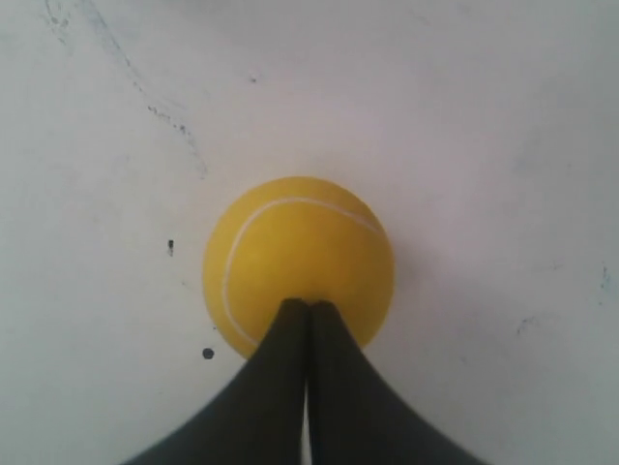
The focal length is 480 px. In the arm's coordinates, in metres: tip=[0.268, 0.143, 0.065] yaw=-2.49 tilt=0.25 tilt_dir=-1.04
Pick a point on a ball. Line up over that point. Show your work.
Ball: pixel (295, 252)
Going straight down, the gripper lands at: (299, 280)
Error right in the picture ≈ -0.003 m
Error up in the picture ≈ 0.020 m
Picture right, in the arm's axes = (cos(yaw), sin(yaw)) = (cos(-2.49), sin(-2.49)) = (-0.795, -0.606)
Picture up, in the arm's axes = (-sin(yaw), cos(yaw)) = (0.606, -0.795)
Move = error right × picture right + error up × picture up = -0.003 × (-0.795, -0.606) + 0.020 × (0.606, -0.795) = (0.015, -0.014) m
Goal = tip + move = (0.268, 0.143) + (0.015, -0.014) = (0.283, 0.129) m
Length of the move = √(0.015² + (-0.014)²) = 0.021 m
Lined up before moving (within 0.02 m)? 0.021 ≥ 0.02, so no
